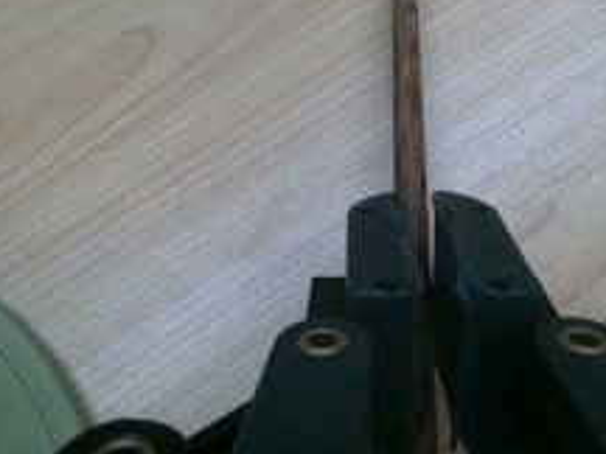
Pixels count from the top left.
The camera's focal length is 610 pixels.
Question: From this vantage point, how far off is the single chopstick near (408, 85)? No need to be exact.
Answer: 132 mm.

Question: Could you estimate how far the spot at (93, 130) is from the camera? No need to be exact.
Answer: 146 mm.

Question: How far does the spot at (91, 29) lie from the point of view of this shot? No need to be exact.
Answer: 158 mm.

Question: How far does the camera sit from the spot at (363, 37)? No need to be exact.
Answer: 143 mm.

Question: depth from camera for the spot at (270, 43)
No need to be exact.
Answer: 147 mm.

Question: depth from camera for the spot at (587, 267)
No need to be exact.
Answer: 114 mm.

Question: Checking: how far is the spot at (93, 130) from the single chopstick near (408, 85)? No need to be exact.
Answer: 73 mm.

